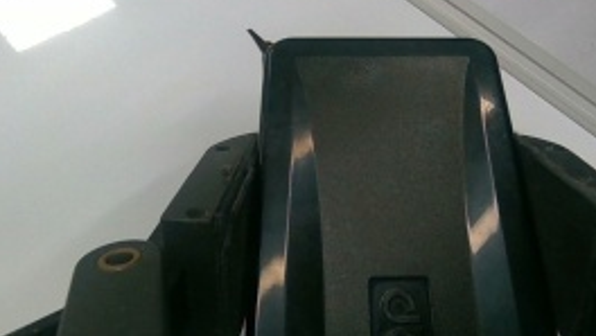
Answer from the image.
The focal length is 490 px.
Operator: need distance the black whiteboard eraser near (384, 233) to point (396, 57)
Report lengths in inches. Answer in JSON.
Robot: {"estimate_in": 1.4}
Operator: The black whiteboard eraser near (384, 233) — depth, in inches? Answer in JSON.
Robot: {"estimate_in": 3.1}
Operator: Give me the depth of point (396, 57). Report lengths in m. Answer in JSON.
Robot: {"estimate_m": 0.094}
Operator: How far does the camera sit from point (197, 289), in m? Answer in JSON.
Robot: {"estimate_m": 0.070}
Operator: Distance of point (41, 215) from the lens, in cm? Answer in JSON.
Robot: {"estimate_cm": 14.6}
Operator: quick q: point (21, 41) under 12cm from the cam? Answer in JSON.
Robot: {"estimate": false}
